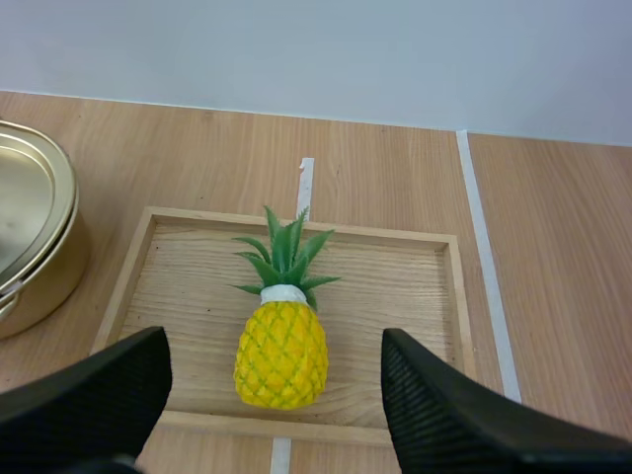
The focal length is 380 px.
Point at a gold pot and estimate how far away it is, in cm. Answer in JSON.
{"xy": [42, 229], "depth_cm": 24.0}
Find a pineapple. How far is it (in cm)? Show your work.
Pixel: (281, 362)
Edges: (285, 409), (287, 226)
Size in the image = sqrt((287 - 285)^2 + (409 - 226)^2) = 183 px
Real size ≈ 11.1 cm
Depth = focal length * real size / size in the image = 380 * 11.1 / 183 = 23.0 cm
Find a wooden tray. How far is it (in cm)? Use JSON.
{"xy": [402, 276], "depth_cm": 31.1}
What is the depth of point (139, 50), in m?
0.36
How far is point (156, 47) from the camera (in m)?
0.35
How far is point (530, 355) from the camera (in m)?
0.29
